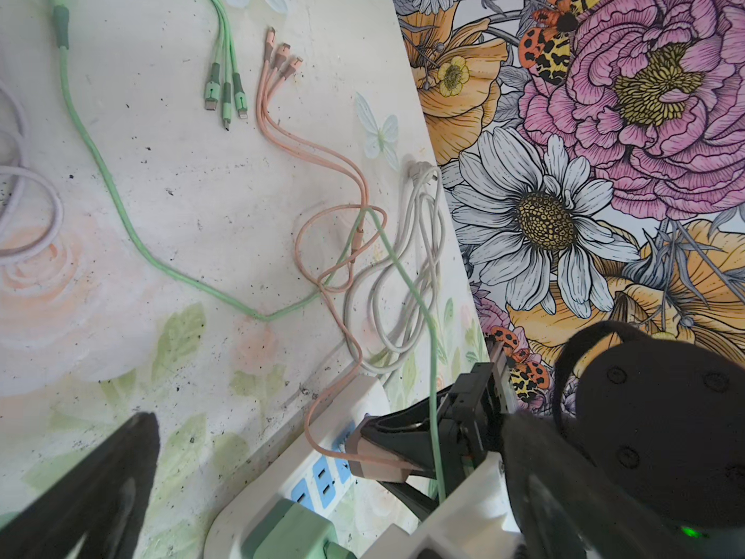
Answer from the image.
Q: Can you tell me the distance from the gripper's fingers to the power strip at [305, 477] in mm? Just the number.
A: 212
